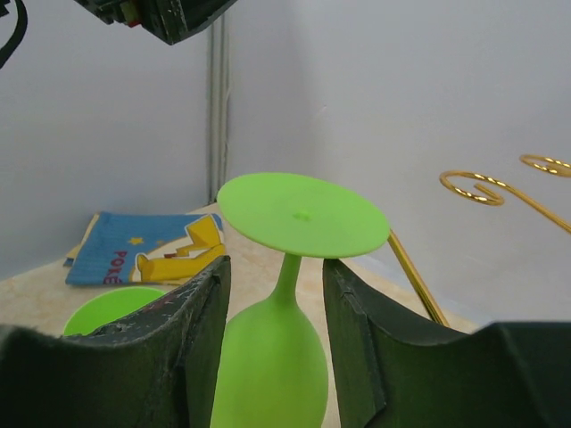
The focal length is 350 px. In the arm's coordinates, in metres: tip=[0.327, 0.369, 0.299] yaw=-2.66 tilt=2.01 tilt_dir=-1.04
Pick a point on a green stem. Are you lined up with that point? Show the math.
Green stem: at (284, 292)
Going straight down, the gripper lands at: (276, 264)
Gap right in the image ≈ 0.006 m
Gap up in the image ≈ 0.011 m (measured in the arm's xy plane; from this camera angle, the point appears below the landing spot)
Image right, in the arm's axes = (cos(yaw), sin(yaw)) = (cos(-2.66), sin(-2.66)) = (-0.886, -0.463)
Image up, in the arm's axes = (-sin(yaw), cos(yaw)) = (0.463, -0.886)
Move = gap right * image right + gap up * image up = 0.006 * (-0.886, -0.463) + 0.011 * (0.463, -0.886) = (0.000, -0.013) m
New position = tip + move = (0.327, 0.369) + (0.000, -0.013) = (0.327, 0.356) m
Length of the move = sqrt(0.000^2 + (-0.013)^2) = 0.013 m
Lined up (within 0.02 m)? 0.013 < 0.02, so yes
